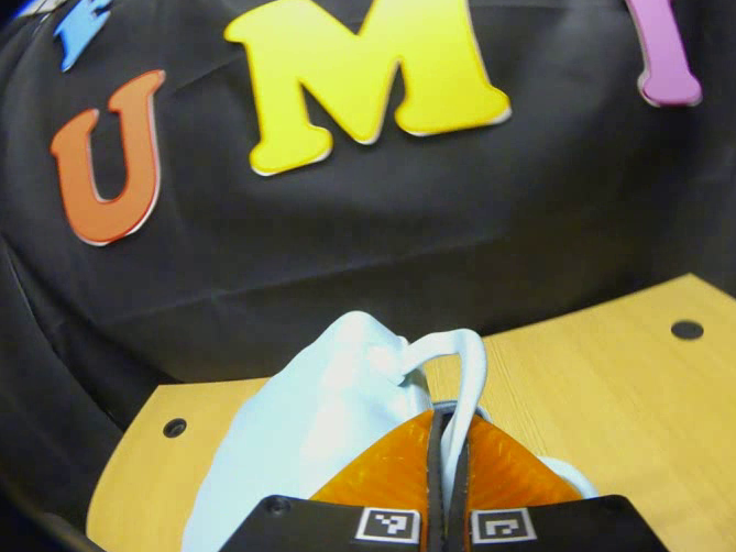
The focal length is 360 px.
pixel (x=494, y=345) depth from viewpoint (cm)	46
depth order pixel (x=687, y=375) vs pixel (x=259, y=33) - farther	pixel (x=259, y=33)
pixel (x=710, y=418) or pixel (x=654, y=205) in front	pixel (x=710, y=418)
